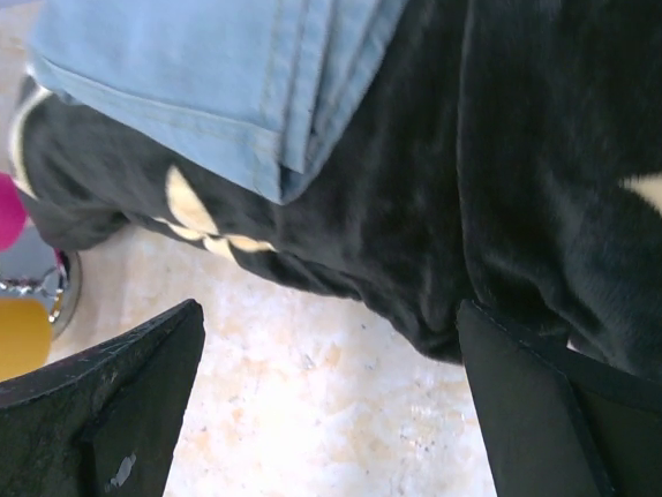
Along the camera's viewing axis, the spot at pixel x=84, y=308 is 53cm out.
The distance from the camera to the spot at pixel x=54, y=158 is 35cm.
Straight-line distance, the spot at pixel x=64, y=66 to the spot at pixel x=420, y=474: 36cm.
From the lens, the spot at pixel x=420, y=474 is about 35cm away.
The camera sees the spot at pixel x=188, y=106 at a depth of 21cm.
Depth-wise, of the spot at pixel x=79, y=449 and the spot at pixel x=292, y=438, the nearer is the spot at pixel x=79, y=449.
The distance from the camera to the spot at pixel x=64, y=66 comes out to 23cm.
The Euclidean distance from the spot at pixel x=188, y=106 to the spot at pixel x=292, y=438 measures 30cm.
